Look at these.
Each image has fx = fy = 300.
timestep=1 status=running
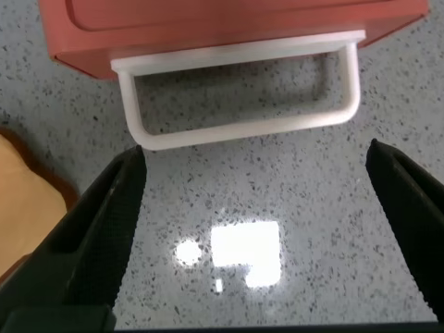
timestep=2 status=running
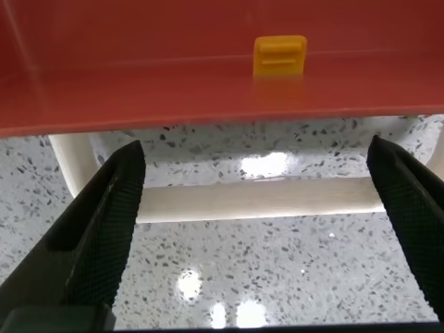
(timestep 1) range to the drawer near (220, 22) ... 5.8 in
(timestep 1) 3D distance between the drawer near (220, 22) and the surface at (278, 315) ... 8.9 in
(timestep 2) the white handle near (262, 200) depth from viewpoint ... 4.6 in
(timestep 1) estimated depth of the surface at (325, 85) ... 9.1 in
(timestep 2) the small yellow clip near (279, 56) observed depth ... 3.7 in
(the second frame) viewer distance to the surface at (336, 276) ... 7.1 in
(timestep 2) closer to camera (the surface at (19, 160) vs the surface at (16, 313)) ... the surface at (16, 313)
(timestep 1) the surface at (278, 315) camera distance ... 9.8 in
